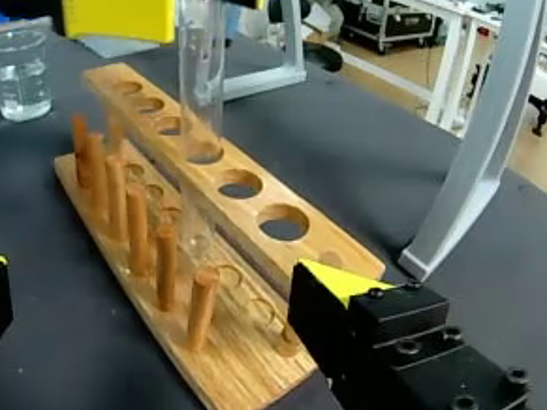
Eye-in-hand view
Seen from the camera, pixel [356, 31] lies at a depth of 312.8 centimeters.
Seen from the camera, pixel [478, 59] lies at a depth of 332.5 centimeters.
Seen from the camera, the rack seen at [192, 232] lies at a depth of 22.5 centimeters.
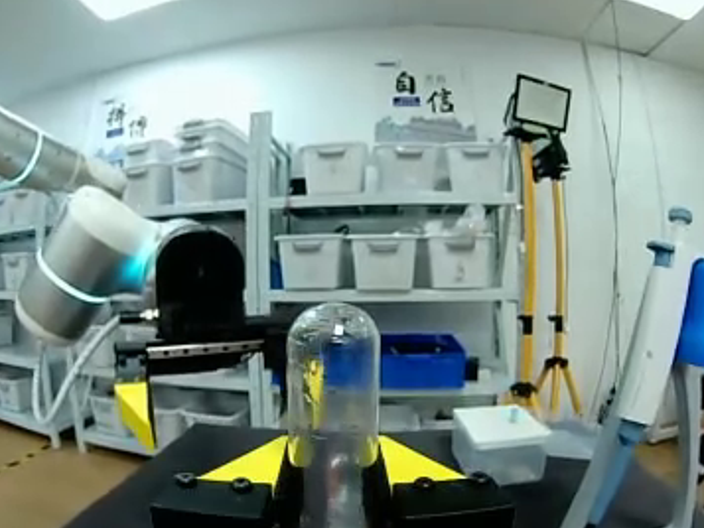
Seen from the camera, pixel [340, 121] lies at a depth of 236.6 centimeters.
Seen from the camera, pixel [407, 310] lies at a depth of 228.5 centimeters.
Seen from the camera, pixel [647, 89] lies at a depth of 220.6 centimeters.
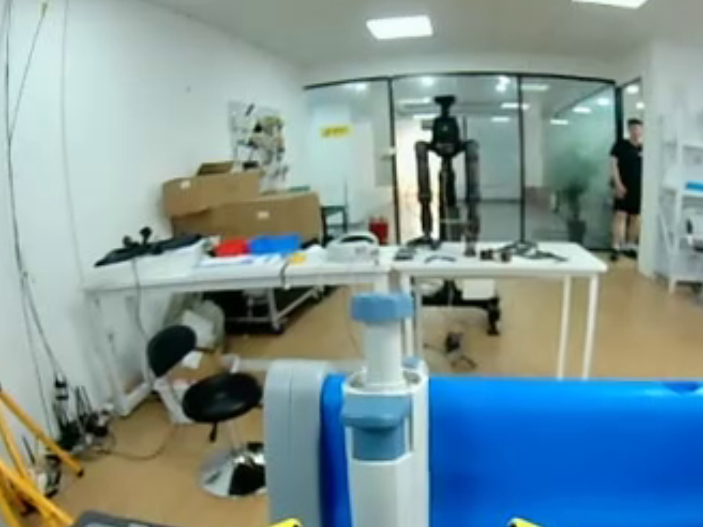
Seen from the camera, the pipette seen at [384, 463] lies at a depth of 11.5 centimeters.
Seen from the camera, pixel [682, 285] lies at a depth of 355.0 centimeters.
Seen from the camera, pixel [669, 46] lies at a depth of 332.0 centimeters.
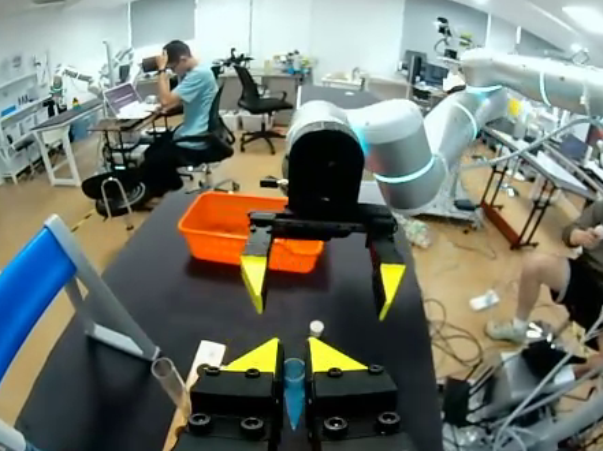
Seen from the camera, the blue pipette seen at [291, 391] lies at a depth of 9.3 centimeters.
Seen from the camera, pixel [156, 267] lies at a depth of 57.2 centimeters.
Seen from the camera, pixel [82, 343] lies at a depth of 39.2 centimeters.
